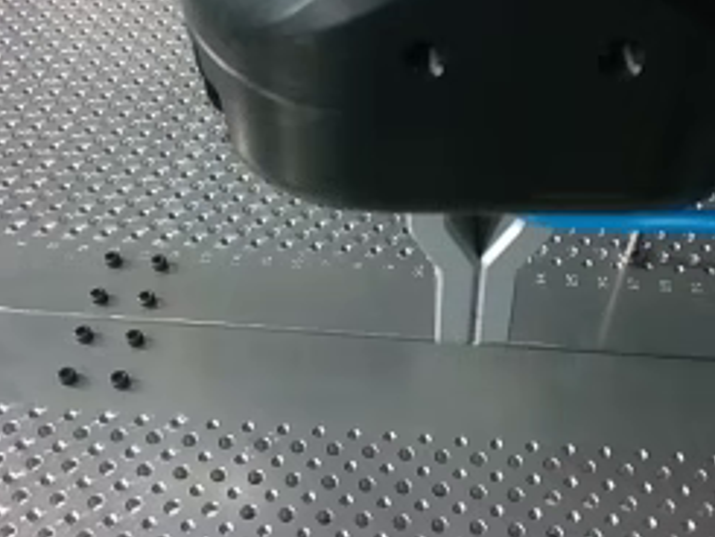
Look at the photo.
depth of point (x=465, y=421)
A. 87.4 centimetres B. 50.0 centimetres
B.
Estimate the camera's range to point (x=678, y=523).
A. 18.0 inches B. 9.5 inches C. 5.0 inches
A.
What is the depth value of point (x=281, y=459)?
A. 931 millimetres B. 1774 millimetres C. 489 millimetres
C.
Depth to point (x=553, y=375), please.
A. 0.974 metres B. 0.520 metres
B.
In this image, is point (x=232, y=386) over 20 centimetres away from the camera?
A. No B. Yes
B.
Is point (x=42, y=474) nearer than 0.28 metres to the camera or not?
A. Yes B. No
B.
